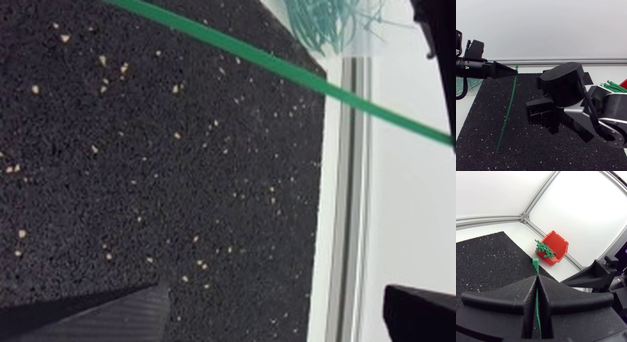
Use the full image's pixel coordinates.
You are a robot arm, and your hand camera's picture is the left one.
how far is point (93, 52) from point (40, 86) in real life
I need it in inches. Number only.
1.8
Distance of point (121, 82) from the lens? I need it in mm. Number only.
265
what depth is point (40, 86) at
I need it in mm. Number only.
216
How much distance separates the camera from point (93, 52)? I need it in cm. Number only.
24.7
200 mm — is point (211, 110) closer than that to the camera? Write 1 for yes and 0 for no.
0
